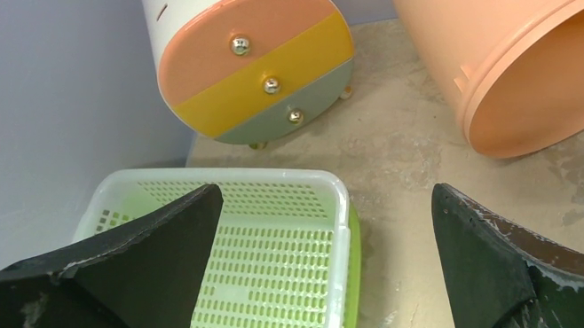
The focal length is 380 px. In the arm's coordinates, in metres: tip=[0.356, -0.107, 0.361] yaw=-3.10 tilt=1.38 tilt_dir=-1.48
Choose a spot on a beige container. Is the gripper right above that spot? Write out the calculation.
Beige container: pixel (547, 18)
Where the gripper would land: (422, 295)
Offset right in the image ≈ 0.138 m
Offset up in the image ≈ 0.168 m
Image right, in the arm's axes = (cos(yaw), sin(yaw)) = (cos(-3.10), sin(-3.10)) = (-0.999, -0.042)
Image up, in the arm's axes = (-sin(yaw), cos(yaw)) = (0.042, -0.999)
Move = offset right × image right + offset up × image up = 0.138 × (-0.999, -0.042) + 0.168 × (0.042, -0.999) = (-0.131, -0.174) m
New position = tip + move = (0.356, -0.107) + (-0.131, -0.174) = (0.225, -0.281) m
Distance to move = √((-0.131)² + (-0.174)²) = 0.218 m
Lined up (within 0.02 m)? 0.218 ≥ 0.02, so no
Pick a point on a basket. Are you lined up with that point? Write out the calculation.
Basket: pixel (277, 288)
Where the gripper would land: (422, 295)
Offset right in the image ≈ -0.177 m
Offset up in the image ≈ 0.013 m
Image right, in the arm's axes = (cos(yaw), sin(yaw)) = (cos(-3.10), sin(-3.10)) = (-0.999, -0.042)
Image up, in the arm's axes = (-sin(yaw), cos(yaw)) = (0.042, -0.999)
Move = offset right × image right + offset up × image up = -0.177 × (-0.999, -0.042) + 0.013 × (0.042, -0.999) = (0.177, -0.006) m
New position = tip + move = (0.356, -0.107) + (0.177, -0.006) = (0.533, -0.113) m
Distance to move = √(0.177² + (-0.006)²) = 0.177 m
Lined up (within 0.02 m)? 0.177 ≥ 0.02, so no
